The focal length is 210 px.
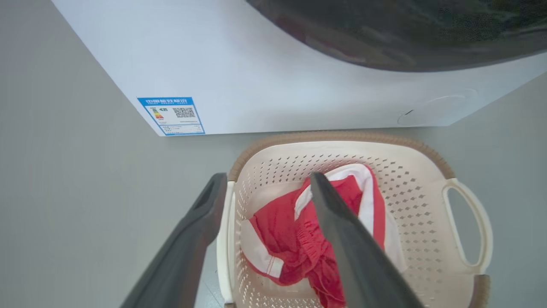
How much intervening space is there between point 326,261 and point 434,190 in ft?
0.58

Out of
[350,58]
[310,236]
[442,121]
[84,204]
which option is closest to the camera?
[350,58]

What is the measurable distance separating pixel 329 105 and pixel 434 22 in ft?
0.57

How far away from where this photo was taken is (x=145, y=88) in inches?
9.71

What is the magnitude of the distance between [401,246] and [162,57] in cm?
41.0

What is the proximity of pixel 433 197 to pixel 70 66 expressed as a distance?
71.5cm

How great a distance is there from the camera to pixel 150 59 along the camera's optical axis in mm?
204

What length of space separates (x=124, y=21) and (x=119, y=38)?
21 millimetres

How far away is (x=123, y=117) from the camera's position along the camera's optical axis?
400 mm

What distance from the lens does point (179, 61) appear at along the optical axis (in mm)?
212

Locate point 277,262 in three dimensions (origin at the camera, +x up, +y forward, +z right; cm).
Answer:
(-15.4, 27.9, 0.8)

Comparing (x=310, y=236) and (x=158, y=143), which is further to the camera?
(x=158, y=143)

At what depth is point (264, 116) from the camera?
0.34 metres

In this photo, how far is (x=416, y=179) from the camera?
300 millimetres

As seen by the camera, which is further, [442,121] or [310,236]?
[442,121]

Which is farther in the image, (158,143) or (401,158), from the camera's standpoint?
(158,143)

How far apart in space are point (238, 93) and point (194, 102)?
0.207ft

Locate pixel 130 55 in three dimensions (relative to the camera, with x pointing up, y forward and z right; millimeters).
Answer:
(89, 197, -135)

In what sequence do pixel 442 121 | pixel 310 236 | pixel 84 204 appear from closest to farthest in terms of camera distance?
pixel 310 236 → pixel 84 204 → pixel 442 121

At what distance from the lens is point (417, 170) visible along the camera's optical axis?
295mm

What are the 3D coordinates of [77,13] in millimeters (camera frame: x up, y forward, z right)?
(104, 152, -150)

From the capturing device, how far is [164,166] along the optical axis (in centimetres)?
37.4

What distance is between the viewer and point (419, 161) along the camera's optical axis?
288mm
